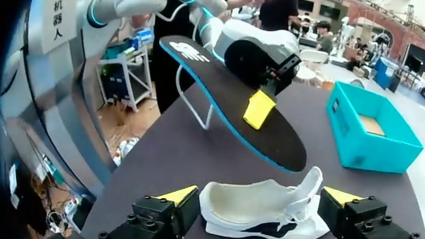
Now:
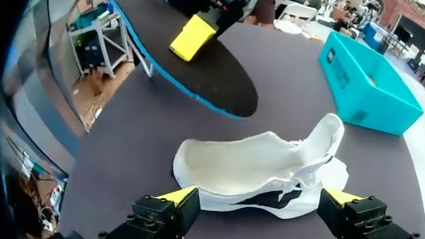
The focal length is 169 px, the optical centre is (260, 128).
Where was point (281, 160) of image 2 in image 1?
[280, 200]
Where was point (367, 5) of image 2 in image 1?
[376, 40]
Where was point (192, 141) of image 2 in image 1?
[215, 183]
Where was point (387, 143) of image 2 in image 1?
[388, 182]
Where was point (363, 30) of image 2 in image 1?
[374, 67]
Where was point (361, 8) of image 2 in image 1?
[371, 44]
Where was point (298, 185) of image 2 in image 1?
[292, 219]
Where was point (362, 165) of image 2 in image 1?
hidden
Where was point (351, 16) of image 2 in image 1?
[362, 53]
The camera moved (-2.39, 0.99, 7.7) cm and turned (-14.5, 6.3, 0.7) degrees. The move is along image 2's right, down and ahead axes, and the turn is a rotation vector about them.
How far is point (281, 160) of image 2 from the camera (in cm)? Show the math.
Same point in image 1: (280, 200)
Lens distortion: too large to triangulate
Depth ≈ 22.5 cm
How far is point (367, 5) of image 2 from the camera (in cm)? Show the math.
Same point in image 1: (376, 40)
Lens distortion: too large to triangulate
Depth ≈ 341.0 cm
